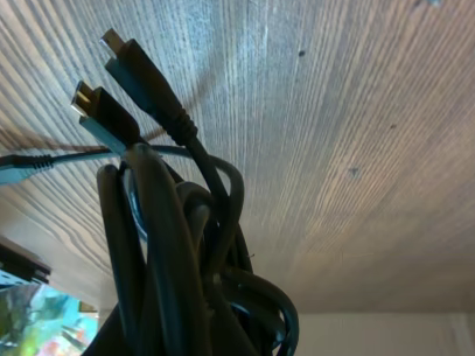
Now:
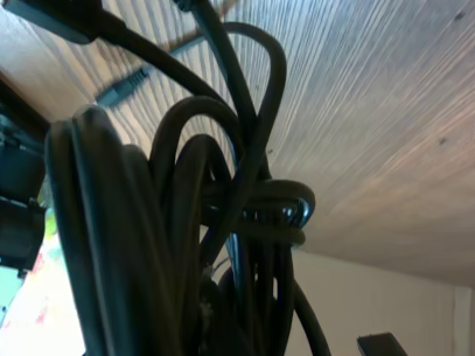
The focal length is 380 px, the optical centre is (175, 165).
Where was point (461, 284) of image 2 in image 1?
[452, 310]
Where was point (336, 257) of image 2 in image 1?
[323, 311]
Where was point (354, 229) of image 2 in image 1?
[324, 277]
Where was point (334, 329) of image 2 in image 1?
out of view
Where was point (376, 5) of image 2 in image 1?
[227, 57]
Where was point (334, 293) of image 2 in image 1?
[332, 351]
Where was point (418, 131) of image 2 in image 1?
[327, 166]
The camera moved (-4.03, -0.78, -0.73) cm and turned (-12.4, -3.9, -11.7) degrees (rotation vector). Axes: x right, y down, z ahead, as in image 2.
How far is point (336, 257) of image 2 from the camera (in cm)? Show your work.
Same point in image 1: (323, 311)
Lens distortion: small
With the camera's turn undone = (323, 311) rotated by (12.4, 3.9, 11.7) degrees = (319, 253)
Parallax in x = 319 − 336 = -17 px
Pixels from centre = 319 − 175 = 144 px
Depth = (focal length × move right − pixels from centre × move ahead) ÷ parallax = (380 × (-4.03) − 144 × (-0.73)) ÷ (-17) = (-1531.4 − (-105.12)) ÷ (-17) = -1426.28 ÷ (-17) = 83.9 cm
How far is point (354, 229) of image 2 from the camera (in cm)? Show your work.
Same point in image 1: (324, 277)
Lens distortion: small
With the camera's turn undone = (324, 277) rotated by (12.4, 3.9, 11.7) degrees = (329, 224)
Parallax in x = 329 − 354 = -25 px
Pixels from centre = 329 − 175 = 154 px
Depth = (focal length × move right − pixels from centre × move ahead) ÷ parallax = (380 × (-4.03) − 154 × (-0.73)) ÷ (-25) = (-1531.4 − (-112.42)) ÷ (-25) = -1418.98 ÷ (-25) = 56.8 cm
